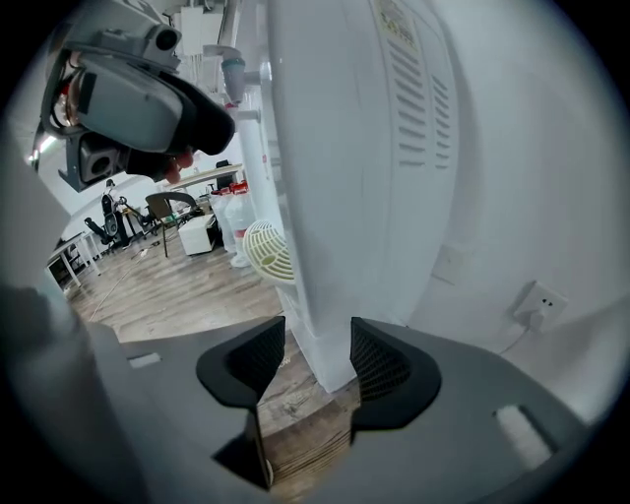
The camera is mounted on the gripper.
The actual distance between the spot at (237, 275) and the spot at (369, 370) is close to 95.4 centimeters.
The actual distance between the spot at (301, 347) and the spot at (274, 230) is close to 41.5 centimeters.
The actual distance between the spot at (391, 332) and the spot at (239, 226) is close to 96.0 centimeters.
